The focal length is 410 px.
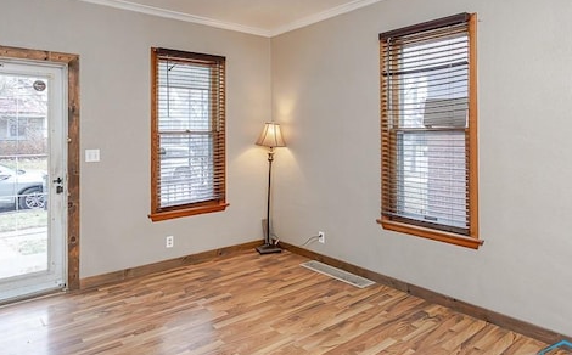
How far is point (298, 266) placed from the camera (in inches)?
175

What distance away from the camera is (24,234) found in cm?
362

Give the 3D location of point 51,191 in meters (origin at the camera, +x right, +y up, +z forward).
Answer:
(-2.14, -0.12, 3.71)

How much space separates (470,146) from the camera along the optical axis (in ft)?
10.3

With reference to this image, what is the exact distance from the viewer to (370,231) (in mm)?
3988

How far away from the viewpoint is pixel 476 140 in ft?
10.2

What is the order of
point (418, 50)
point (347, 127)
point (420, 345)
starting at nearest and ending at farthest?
point (420, 345) < point (418, 50) < point (347, 127)

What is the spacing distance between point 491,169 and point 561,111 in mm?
601

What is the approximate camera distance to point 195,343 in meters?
2.84

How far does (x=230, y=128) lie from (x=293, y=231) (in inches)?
56.5

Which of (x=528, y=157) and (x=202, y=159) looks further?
(x=202, y=159)

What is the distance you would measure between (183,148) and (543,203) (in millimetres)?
3345

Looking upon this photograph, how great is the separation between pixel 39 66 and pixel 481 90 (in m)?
3.69

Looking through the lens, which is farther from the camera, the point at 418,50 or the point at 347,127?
the point at 347,127

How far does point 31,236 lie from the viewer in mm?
3656

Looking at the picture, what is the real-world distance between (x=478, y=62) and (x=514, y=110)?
0.44 metres

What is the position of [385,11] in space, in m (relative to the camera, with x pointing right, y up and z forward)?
(0.91, 1.52, 3.67)

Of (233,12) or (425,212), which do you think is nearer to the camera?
(425,212)

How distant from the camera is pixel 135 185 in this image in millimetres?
4081

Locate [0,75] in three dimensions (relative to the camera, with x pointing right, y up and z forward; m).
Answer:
(-2.41, 0.86, 3.37)

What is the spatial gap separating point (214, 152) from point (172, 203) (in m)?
0.76

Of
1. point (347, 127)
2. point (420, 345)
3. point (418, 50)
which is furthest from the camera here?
point (347, 127)

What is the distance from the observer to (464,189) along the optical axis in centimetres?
325
